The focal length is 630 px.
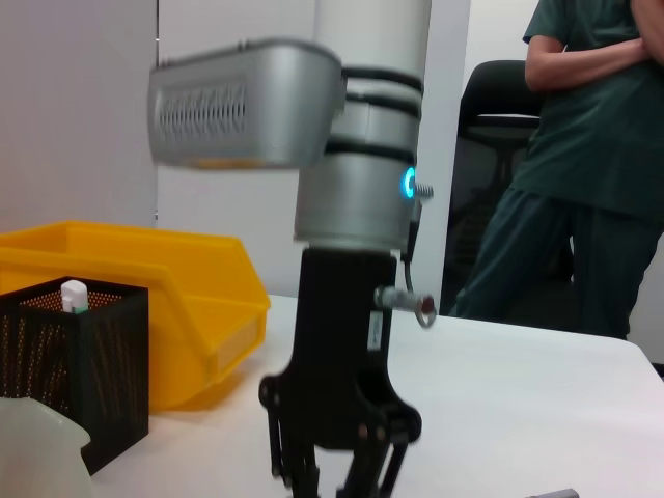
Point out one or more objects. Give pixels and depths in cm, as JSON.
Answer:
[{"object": "dark chair", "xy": [488, 166], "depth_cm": 231.9}, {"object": "glue", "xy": [74, 296], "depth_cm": 37.9}, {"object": "pen holder", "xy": [73, 374], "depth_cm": 38.6}]

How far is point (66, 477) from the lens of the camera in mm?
315

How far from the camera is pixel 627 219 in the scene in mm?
1431

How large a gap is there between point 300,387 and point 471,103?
2105 millimetres

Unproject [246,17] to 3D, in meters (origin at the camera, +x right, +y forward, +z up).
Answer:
(-0.099, 0.807, 0.298)

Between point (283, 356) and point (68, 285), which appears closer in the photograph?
point (68, 285)

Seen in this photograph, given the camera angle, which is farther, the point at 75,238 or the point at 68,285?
the point at 75,238

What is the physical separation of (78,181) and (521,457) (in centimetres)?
53.4

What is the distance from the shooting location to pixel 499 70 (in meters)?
2.198

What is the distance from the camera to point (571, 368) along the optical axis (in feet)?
2.101

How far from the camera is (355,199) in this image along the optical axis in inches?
11.34

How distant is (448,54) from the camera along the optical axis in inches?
31.18

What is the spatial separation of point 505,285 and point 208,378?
133.2 cm

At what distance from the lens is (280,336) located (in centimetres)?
68.8

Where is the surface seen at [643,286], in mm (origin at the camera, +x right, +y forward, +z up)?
(1270, 2541, -142)

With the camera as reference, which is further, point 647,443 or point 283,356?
point 283,356

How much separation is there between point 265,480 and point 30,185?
405 millimetres

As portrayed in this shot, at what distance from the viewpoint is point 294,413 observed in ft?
0.988
